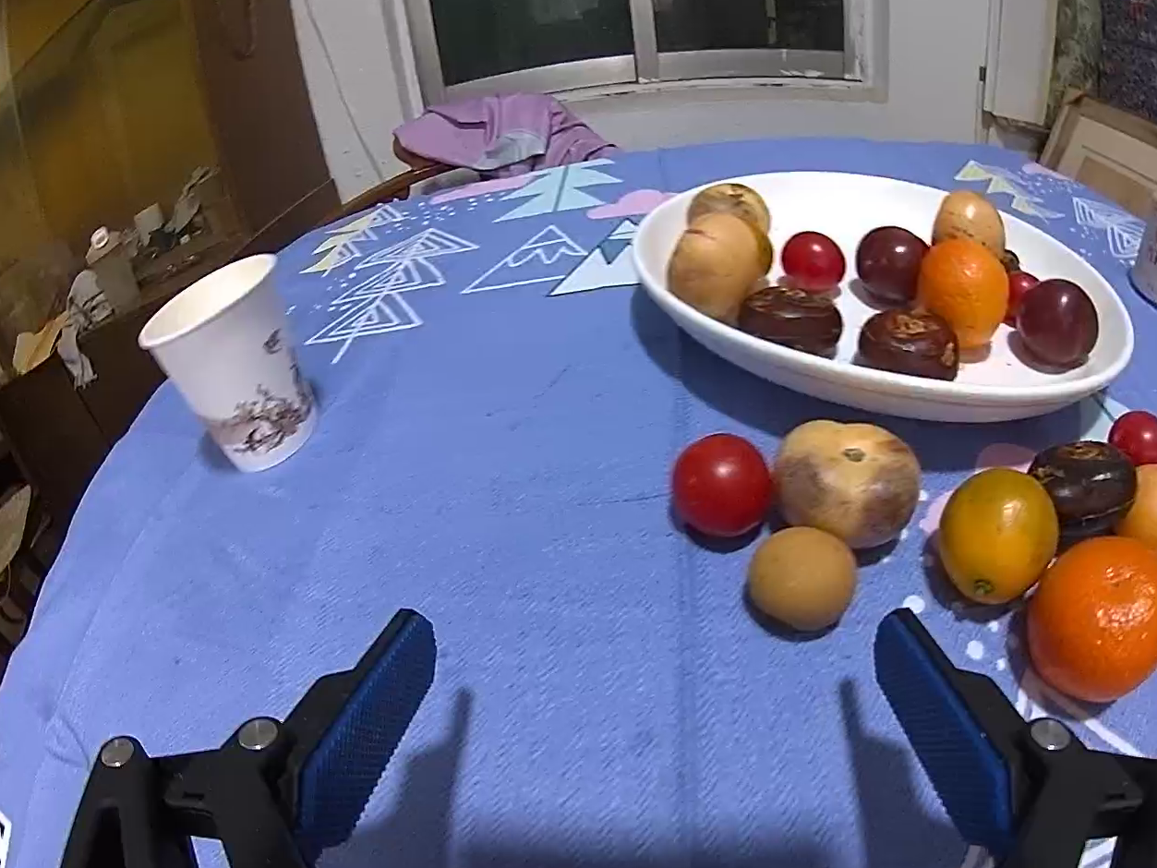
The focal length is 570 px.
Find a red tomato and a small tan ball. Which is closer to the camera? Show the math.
Red tomato: at (720, 484), depth: about 16.0 cm
Small tan ball: at (801, 576), depth: about 13.8 cm
Compare the depths: 13.8 < 16.0
Answer: small tan ball
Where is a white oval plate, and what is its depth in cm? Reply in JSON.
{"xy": [885, 399], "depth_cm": 17.4}
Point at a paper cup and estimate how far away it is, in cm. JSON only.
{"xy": [234, 362], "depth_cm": 18.5}
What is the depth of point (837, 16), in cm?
106.0
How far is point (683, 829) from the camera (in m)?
0.113
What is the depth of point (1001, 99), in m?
1.056
